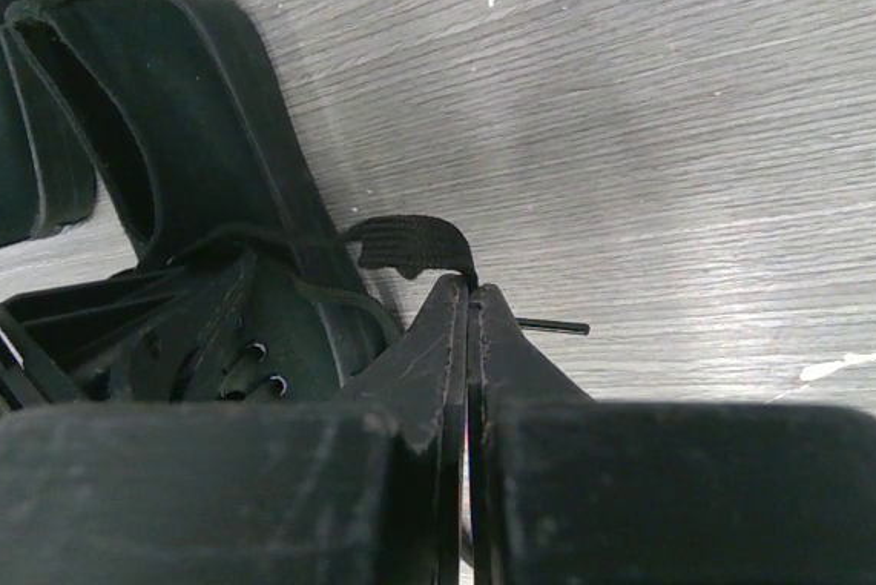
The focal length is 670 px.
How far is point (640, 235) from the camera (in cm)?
22.8
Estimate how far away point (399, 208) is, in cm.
26.8
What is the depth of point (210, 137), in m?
0.246
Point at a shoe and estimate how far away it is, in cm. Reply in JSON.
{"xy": [151, 62], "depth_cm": 23.8}
